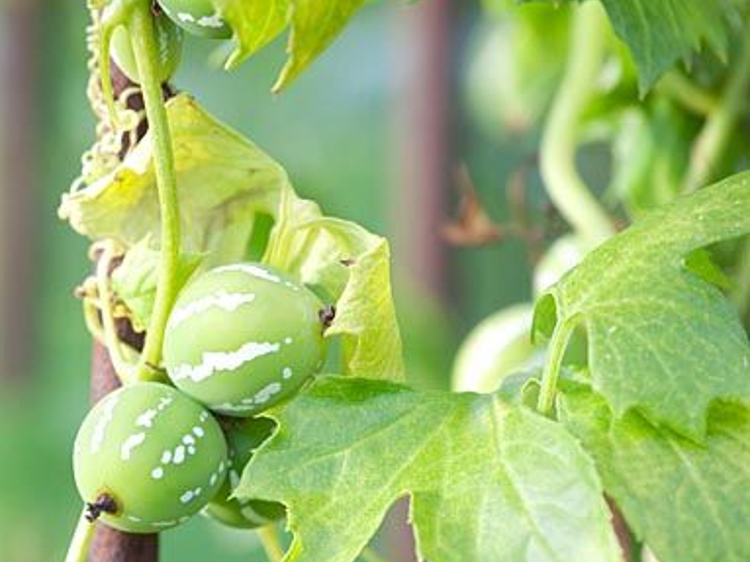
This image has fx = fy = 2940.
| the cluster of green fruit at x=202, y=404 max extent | 42 mm. |
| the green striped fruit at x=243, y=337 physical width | 22 mm. |
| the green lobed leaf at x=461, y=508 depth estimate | 390 mm. |
